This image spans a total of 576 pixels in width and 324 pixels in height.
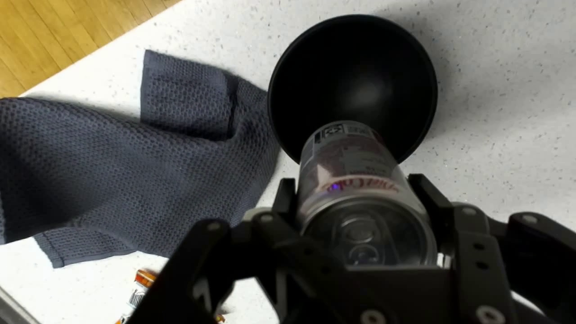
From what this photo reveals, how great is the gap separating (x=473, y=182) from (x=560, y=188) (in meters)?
0.081

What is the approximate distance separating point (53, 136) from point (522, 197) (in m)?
0.446

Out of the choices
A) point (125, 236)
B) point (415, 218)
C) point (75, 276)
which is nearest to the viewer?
point (415, 218)

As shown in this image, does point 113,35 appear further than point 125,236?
Yes

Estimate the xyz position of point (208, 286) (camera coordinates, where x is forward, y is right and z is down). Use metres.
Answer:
(0.091, -0.023, 0.034)

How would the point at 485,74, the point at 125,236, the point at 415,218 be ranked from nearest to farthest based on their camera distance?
1. the point at 415,218
2. the point at 485,74
3. the point at 125,236

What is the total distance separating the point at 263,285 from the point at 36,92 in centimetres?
30.2

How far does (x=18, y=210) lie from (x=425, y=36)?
1.233 ft

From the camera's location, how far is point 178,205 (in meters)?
0.336

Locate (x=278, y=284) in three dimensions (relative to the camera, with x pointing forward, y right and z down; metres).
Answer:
(0.110, -0.004, 0.041)

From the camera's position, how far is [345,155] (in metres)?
0.144

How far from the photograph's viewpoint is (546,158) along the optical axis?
30.4cm

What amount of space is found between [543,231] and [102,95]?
0.329 metres

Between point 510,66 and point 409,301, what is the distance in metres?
0.265

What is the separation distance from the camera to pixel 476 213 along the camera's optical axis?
0.124 m

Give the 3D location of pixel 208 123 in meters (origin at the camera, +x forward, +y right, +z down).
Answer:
(0.299, -0.075, -0.035)

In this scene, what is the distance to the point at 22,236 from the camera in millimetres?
293

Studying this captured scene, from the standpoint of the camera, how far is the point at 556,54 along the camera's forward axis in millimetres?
266

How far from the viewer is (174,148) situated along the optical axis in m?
0.283

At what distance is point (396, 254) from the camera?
12.5cm

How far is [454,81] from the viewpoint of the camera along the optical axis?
279 millimetres

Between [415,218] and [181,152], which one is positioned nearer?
[415,218]

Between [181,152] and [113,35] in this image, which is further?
[113,35]
